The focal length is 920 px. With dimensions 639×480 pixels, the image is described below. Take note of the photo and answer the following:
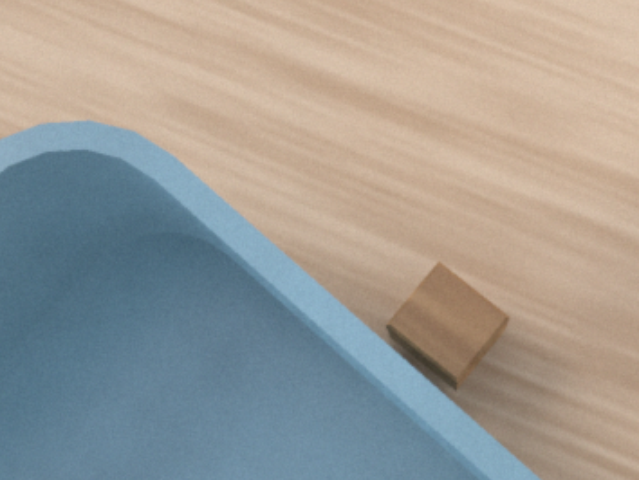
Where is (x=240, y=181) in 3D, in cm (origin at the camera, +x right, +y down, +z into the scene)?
(-2.2, -1.7, 26.8)

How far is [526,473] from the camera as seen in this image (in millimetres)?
170

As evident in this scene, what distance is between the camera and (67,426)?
253 millimetres

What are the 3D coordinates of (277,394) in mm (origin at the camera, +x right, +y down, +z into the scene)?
(-11, 42, 247)

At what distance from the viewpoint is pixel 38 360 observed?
259mm

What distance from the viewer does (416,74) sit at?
26.9cm

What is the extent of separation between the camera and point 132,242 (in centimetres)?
26.4

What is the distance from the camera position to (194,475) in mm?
245

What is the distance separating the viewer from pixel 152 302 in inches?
10.18

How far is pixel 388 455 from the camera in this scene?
23.9 centimetres

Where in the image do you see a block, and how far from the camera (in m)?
(448,325), 0.226 m
